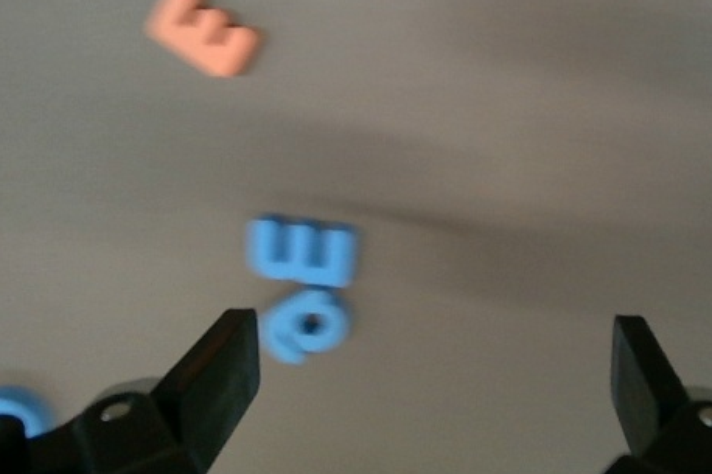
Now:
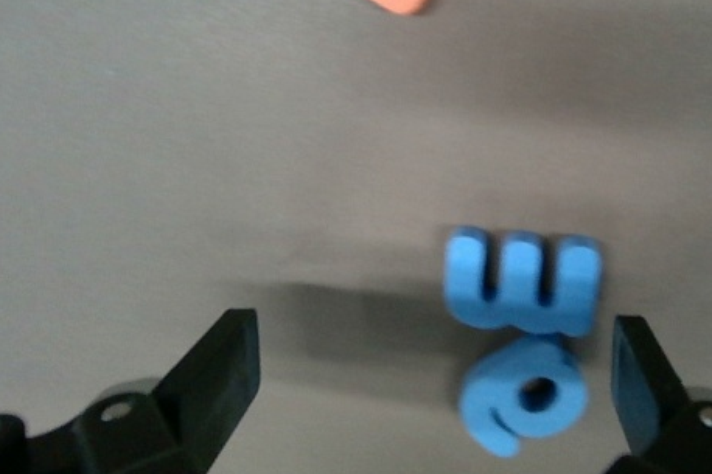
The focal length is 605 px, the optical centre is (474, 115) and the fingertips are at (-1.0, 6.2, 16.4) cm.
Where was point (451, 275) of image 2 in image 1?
[251, 246]
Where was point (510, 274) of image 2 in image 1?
[292, 246]
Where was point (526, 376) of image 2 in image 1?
[304, 312]
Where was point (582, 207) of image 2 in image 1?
[348, 204]
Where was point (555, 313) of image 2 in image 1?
[324, 271]
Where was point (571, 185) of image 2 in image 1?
[338, 190]
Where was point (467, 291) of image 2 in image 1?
[261, 256]
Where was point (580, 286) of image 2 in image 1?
[342, 255]
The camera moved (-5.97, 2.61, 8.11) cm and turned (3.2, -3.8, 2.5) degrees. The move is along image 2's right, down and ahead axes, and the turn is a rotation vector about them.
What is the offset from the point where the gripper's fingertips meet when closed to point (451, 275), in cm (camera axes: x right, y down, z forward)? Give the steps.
Same point in image 1: (251, 246)
Lens distortion: small
With the camera's turn undone = (251, 246) rotated by (-3.2, 3.8, -2.5) degrees = (299, 287)
Disparity in x = 299 - 451 = -152 px
Pixels from centre = 299 - 474 = -175 px
Depth = (focal length · move right - pixels from centre · move ahead) / disparity = (605 · (-5.97) - (-175) · 8.11) / (-152) = (-3611.85 - (-1419.25)) / (-152) = -2192.6 / (-152) = 14.4 cm
Right of the camera = (x - centre x) · depth / focal length = (451 - 474) · 14.4 / 605 = -0.5 cm
Down from the camera = (y - centre y) · depth / focal length = (275 - 115) · 14.4 / 605 = 3.8 cm
From the fingertips = (right, down, depth) - fingertips = (-0.5, 3.8, 14.4) - (-1.0, 6.2, 16.4) = (0.5, -2.4, -2.0) cm
Would closing now pinch that exact spot? no
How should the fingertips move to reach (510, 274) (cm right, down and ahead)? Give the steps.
Same point in image 1: (292, 246)
Lens distortion: small
With the camera's turn undone = (292, 246) rotated by (-3.2, 3.8, -2.5) degrees = (339, 286)
Disparity in x = 339 - 510 = -171 px
Pixels from centre = 339 - 474 = -135 px
Depth = (focal length · move right - pixels from centre · move ahead) / disparity = (605 · (-5.97) - (-135) · 8.11) / (-171) = (-3611.85 - (-1094.85)) / (-171) = -2517 / (-171) = 14.7 cm
Right of the camera = (x - centre x) · depth / focal length = (510 - 474) · 14.7 / 605 = 0.9 cm
Down from the camera = (y - centre y) · depth / focal length = (274 - 115) · 14.7 / 605 = 3.9 cm
From the fingertips = (right, down, depth) - fingertips = (0.9, 3.9, 14.7) - (-1.0, 6.2, 16.4) = (1.9, -2.3, -1.7) cm
Would closing now pinch that exact spot? no
